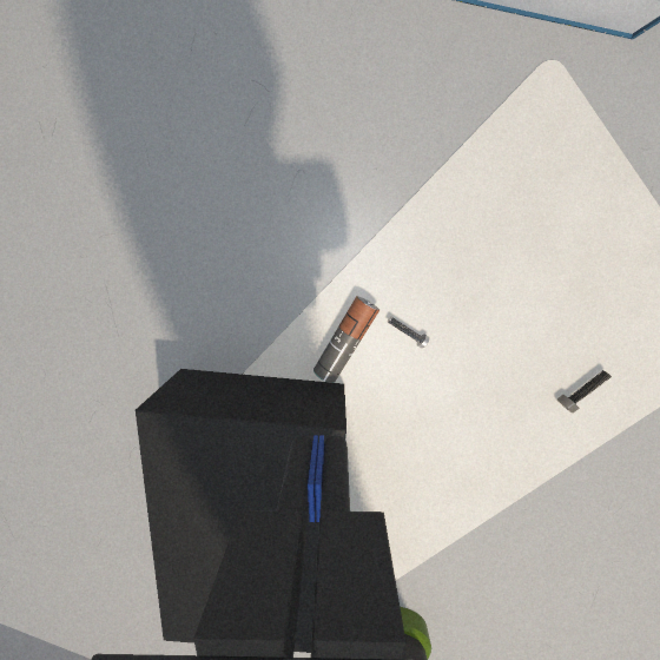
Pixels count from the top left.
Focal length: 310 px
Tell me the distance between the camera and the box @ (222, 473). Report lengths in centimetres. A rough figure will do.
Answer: 22
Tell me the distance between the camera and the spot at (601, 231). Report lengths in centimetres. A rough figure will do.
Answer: 22
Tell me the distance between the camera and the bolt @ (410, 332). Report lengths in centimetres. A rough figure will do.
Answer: 24
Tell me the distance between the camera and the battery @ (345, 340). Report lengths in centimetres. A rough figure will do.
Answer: 23
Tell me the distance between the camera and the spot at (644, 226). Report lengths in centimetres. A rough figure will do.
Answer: 22
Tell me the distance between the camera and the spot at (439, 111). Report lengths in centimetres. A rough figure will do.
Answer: 20
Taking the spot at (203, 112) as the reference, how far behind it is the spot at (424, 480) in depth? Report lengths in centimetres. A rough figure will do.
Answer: 9
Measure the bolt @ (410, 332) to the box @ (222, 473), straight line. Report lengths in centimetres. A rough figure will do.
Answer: 17
